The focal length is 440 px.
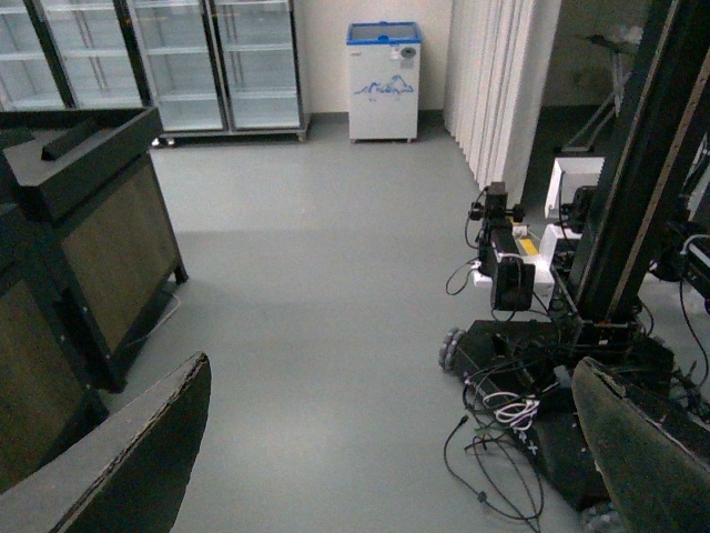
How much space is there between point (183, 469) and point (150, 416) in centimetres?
1.8

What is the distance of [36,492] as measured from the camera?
62 mm

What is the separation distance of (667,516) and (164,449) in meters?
0.088

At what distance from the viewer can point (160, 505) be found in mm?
80

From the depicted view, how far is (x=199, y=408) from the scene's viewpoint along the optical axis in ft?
0.304

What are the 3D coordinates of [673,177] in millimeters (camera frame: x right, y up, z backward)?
(549, 163, -755)

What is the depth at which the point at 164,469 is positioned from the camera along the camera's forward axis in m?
0.080

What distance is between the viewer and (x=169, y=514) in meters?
0.084

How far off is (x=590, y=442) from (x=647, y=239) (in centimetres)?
87.5

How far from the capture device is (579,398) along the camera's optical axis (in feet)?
0.324

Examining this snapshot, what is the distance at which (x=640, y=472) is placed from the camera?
0.263 ft

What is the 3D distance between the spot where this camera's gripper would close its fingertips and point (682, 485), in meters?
0.055

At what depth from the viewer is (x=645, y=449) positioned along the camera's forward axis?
0.258ft

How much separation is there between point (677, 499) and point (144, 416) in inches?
3.57

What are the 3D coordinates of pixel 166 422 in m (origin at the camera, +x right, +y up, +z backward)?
(-0.034, -0.027, -0.079)

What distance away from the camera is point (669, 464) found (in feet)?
0.242

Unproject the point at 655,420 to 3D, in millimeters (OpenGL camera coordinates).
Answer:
(53, -26, -77)

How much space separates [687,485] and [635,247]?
88.7 centimetres
